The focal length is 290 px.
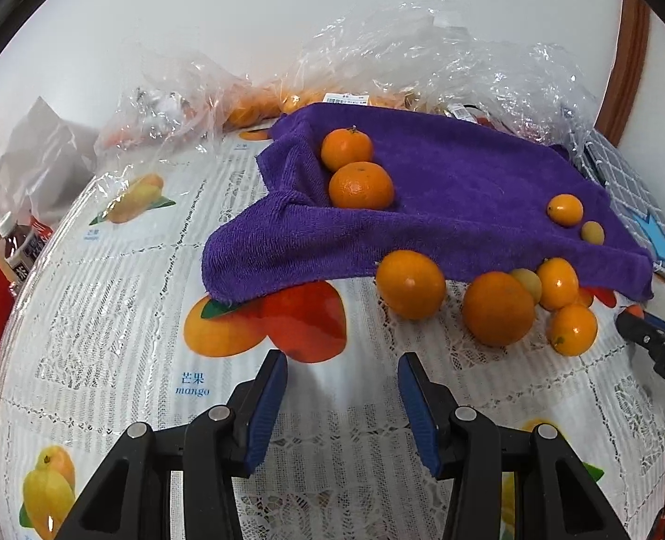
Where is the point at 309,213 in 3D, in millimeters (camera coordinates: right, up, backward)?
(-11, 27, -137)

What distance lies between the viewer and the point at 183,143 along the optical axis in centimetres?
24.8

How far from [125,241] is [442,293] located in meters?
0.216

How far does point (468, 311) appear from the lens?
0.131 metres

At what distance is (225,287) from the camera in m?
0.141

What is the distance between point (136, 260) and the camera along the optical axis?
0.162m

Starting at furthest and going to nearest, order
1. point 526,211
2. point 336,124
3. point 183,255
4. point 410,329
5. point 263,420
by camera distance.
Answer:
point 336,124 > point 526,211 > point 183,255 > point 410,329 > point 263,420

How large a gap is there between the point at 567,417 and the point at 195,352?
0.197m

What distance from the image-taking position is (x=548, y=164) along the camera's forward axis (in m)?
0.277

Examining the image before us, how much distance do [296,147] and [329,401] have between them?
0.534 ft

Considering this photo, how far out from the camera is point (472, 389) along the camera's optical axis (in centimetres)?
11.7

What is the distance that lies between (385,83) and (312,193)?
26.7cm

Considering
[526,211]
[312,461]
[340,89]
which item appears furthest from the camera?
[340,89]

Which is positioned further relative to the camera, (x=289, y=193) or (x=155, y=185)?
(x=155, y=185)

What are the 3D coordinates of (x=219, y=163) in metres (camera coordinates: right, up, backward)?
(-0.109, 0.103, -0.249)

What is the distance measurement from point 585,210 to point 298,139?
0.311m

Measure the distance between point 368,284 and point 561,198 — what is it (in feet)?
0.697

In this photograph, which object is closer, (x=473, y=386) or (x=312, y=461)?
(x=312, y=461)

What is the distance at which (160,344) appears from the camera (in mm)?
124

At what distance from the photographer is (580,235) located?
19.9 centimetres

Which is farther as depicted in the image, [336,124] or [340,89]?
[340,89]

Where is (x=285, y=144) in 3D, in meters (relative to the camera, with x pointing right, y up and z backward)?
(-0.034, 0.091, -0.191)

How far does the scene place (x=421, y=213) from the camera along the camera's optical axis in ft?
0.646
